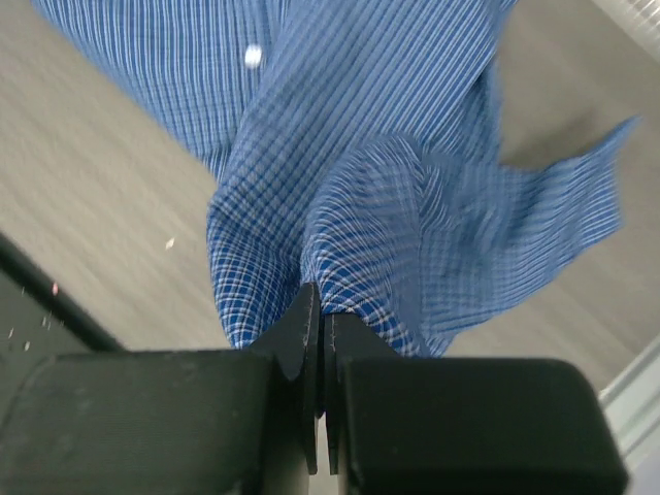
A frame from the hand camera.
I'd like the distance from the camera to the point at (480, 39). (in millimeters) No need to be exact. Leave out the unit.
282
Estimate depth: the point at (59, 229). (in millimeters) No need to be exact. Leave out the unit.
348
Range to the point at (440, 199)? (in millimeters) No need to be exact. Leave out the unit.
293
